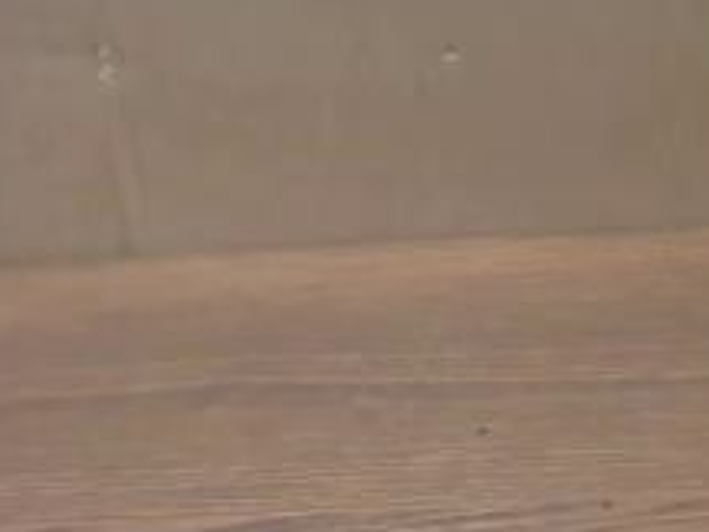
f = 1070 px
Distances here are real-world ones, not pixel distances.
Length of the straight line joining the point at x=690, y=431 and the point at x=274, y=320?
The point at x=690, y=431 and the point at x=274, y=320 are 8.9 in apart.
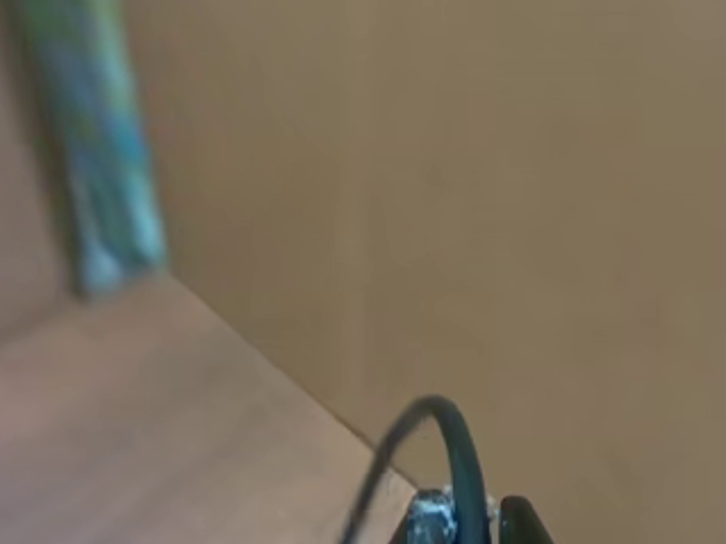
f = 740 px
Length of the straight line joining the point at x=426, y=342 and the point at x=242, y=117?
The point at x=426, y=342 and the point at x=242, y=117 are 6.0 in apart.
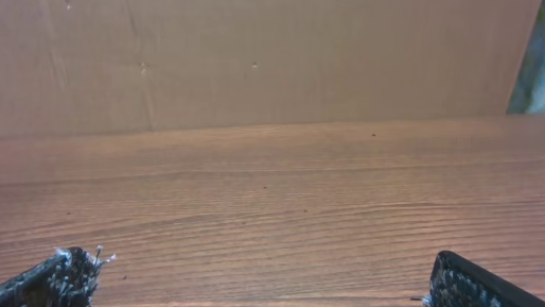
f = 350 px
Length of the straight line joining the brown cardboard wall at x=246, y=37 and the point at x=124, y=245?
The brown cardboard wall at x=246, y=37 and the point at x=124, y=245 are 14.6 in apart.
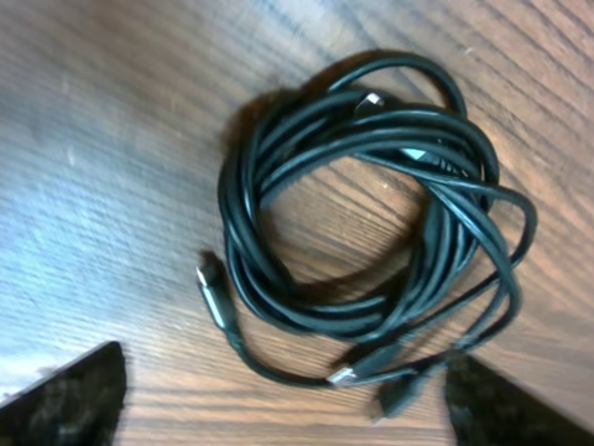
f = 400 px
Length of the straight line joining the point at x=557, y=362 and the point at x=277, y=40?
The point at x=557, y=362 and the point at x=277, y=40 are 10.8 in apart.
